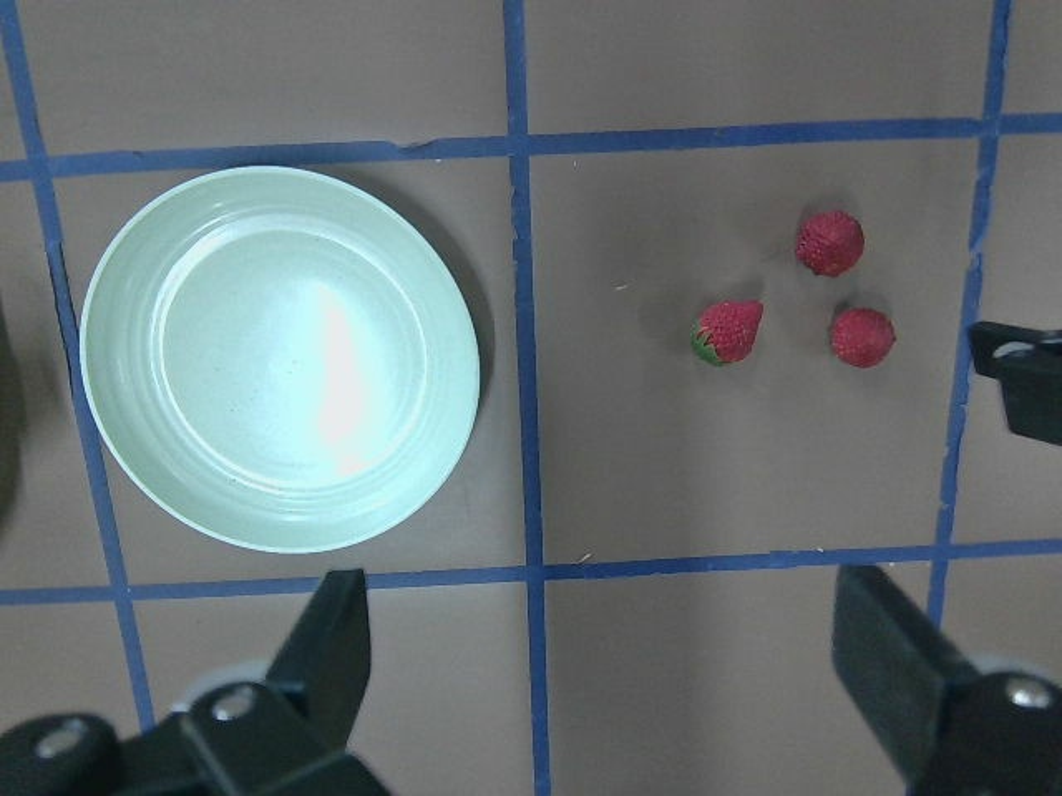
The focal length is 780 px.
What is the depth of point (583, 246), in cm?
40.5
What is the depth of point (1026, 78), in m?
0.388
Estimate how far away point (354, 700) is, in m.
0.134
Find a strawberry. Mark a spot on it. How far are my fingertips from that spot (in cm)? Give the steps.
Where the fingertips would meet: pixel (600, 583), depth ≈ 15.9 cm
Strawberry: pixel (724, 332), depth ≈ 39.3 cm
Forward = object depth - fingertip depth = 39.3 - 15.9 = 23.4 cm
Right of the fingertips ≈ 7.9 cm
Down from the fingertips ≈ -7.1 cm
Straight-line distance = √(forward² + right² + down²) = √(23.4² + 7.9² + (-7.1)²) = 25.7 cm
